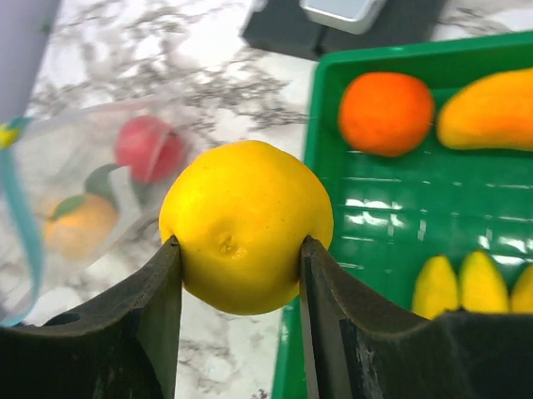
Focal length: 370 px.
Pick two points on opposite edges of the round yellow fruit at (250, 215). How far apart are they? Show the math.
Actual span ≈ 6.7 cm
Endpoints: (196, 297), (291, 155)
Apparent span = sqrt((291 - 196)^2 + (297 - 155)^2) = 171 px
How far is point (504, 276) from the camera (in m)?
0.290
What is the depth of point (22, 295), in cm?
58.0
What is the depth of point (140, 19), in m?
0.555
